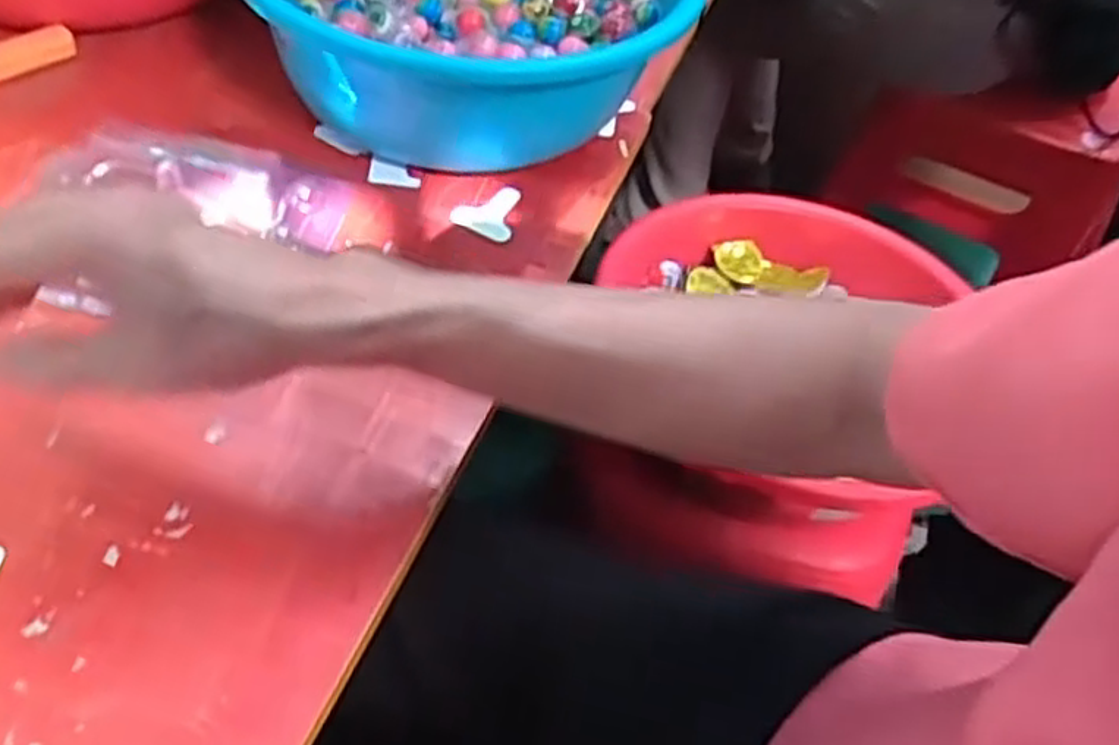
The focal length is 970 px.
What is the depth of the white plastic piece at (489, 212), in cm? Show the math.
Edges: (450, 212), (514, 211)
Actual span ≈ 3.7 cm
Span in pixels = √((514 - 450)² + (212 - 211)²) = 64 px
Distance = focal length · actual span / span in pixels = 970 · 3.7 / 64 = 56.1 cm
